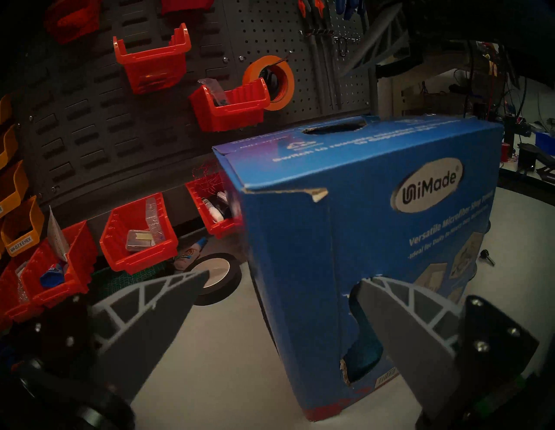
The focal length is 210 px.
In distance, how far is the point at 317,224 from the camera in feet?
0.258

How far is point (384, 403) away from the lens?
0.170 meters

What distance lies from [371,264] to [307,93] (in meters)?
0.573

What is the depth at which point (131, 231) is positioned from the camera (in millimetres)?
367

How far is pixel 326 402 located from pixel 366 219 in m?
0.164

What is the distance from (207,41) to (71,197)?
0.427 m

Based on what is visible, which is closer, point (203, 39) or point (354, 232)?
point (354, 232)

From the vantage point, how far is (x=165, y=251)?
31.3cm

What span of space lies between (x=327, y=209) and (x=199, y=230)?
0.555 metres

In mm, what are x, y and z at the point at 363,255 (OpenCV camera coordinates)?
(40, 18, 94)

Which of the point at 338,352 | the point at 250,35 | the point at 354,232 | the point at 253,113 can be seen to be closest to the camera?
the point at 354,232

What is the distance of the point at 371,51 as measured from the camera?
123 millimetres

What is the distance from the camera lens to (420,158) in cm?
8.6

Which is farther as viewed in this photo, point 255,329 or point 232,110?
point 232,110

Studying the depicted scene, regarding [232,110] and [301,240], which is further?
[232,110]

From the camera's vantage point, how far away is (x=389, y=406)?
0.544 feet

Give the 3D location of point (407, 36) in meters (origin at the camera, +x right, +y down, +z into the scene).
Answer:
(0.094, -0.128, 0.121)

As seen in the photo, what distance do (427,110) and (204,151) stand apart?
1.094m

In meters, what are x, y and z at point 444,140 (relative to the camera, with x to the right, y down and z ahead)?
(0.079, -0.036, 0.088)

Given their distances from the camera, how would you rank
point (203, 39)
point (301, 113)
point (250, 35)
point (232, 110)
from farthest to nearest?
1. point (301, 113)
2. point (250, 35)
3. point (203, 39)
4. point (232, 110)

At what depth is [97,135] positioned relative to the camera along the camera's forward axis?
13.66 inches

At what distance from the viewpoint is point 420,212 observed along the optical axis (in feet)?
0.322

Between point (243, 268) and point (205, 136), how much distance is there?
29.8 cm
